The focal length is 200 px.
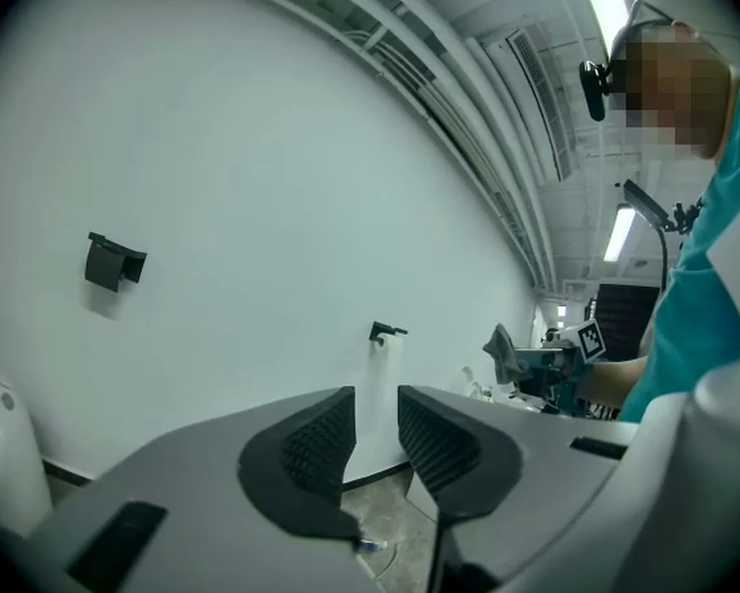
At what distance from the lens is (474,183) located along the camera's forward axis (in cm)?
154.9

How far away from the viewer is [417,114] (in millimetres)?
1063

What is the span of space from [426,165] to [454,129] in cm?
45.6

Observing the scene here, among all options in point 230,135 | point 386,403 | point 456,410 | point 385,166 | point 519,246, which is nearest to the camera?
point 456,410

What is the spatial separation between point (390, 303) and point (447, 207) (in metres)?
0.854

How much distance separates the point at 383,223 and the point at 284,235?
0.501 metres

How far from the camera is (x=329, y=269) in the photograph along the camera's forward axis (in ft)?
2.721

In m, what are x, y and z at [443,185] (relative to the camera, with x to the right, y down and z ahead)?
(0.525, -0.802, 1.268)

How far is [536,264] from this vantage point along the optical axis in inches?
99.64

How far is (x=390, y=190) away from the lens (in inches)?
38.79

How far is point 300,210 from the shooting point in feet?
2.389

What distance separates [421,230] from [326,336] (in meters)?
0.817

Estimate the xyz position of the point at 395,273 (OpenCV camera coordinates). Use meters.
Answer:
(0.138, -0.120, 1.053)

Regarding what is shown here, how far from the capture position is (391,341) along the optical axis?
91.6cm

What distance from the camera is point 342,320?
0.887 meters

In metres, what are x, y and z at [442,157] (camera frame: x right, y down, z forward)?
(0.530, -1.035, 1.246)

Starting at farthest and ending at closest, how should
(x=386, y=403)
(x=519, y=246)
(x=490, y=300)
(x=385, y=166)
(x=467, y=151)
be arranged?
(x=519, y=246)
(x=490, y=300)
(x=467, y=151)
(x=386, y=403)
(x=385, y=166)

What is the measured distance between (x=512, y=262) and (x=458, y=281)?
1.531m

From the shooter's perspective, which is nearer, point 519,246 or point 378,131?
point 378,131

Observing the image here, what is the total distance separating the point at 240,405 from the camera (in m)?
0.641

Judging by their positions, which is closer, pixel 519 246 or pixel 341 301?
pixel 341 301

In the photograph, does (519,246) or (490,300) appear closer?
(490,300)

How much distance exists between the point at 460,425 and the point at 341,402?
0.203 feet
